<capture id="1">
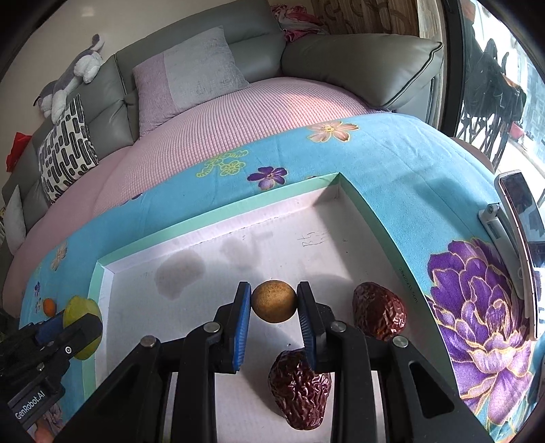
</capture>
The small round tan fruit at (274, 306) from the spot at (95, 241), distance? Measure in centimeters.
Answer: 34.6 centimeters.
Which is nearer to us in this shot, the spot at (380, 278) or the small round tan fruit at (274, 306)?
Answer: The small round tan fruit at (274, 306).
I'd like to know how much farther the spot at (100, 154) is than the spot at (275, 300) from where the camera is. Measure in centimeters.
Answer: 54.5 centimeters.
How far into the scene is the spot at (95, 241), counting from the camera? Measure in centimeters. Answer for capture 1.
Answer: 26.7 centimeters.
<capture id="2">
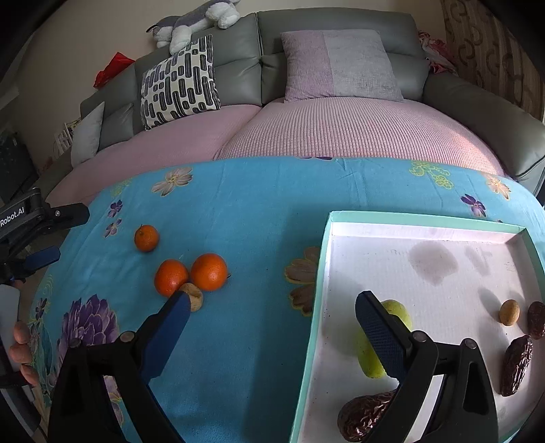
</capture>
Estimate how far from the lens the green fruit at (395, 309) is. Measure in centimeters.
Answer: 11.2 centimeters.
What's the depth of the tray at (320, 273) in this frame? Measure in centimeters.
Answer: 14.8 centimeters.
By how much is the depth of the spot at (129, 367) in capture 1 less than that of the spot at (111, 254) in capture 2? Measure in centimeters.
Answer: 19.6 centimeters.
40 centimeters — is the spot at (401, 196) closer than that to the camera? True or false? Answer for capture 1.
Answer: True.
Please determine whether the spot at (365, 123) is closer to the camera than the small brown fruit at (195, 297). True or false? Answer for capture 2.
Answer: False.
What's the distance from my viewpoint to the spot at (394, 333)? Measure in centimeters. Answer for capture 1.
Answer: 9.4 centimeters.
